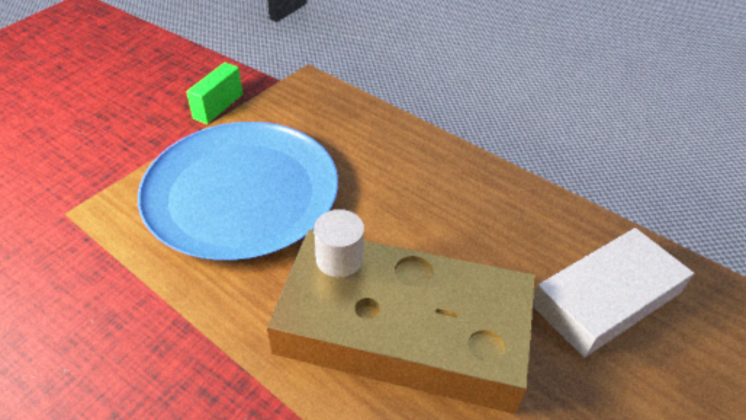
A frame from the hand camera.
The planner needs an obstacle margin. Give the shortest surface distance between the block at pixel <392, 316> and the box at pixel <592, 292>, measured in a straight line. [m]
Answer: 0.005
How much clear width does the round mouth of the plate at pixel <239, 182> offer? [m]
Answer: 0.195
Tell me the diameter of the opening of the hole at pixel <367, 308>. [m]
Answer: 0.020
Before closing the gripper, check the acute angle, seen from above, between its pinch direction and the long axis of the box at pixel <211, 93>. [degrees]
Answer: 60
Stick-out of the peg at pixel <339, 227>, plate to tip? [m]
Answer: 0.038
